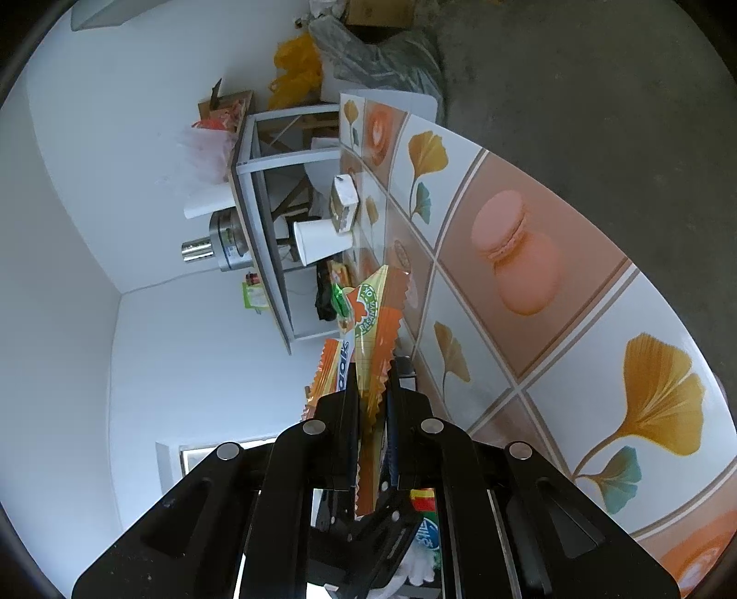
Depth of pixel column 526, row 439 from the viewer? Tell me briefly.
Answer: Estimated at 0.119m.
Compute the depth of pixel column 149, row 369 in camera coordinates. Tell me briefly.
Answer: Estimated at 1.805m.
Work out how far pixel column 191, row 312 is from the camera's viewpoint. Answer in a sentence.
Answer: I'd say 2.177m.
Quick one: depth of pixel column 190, row 182? Answer in a sentence.
Answer: Pixel column 190, row 182 sits about 0.699m away.
So which is further, pixel column 315, row 144 or pixel column 564, row 273? Answer in a sentence.
Answer: Pixel column 315, row 144, it's more distant.
What's the depth to pixel column 335, row 107? Answer in a sentence.
Answer: The camera is 1.085m from pixel column 335, row 107.
